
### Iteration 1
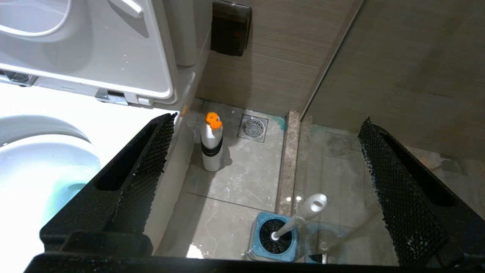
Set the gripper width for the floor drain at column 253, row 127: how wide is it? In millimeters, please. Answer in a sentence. That'd be about 99 millimeters.

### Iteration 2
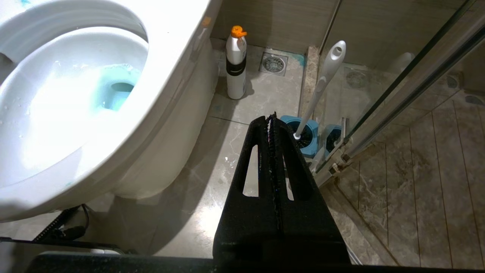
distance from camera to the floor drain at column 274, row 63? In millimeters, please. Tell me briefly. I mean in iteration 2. 927 millimeters from the camera.
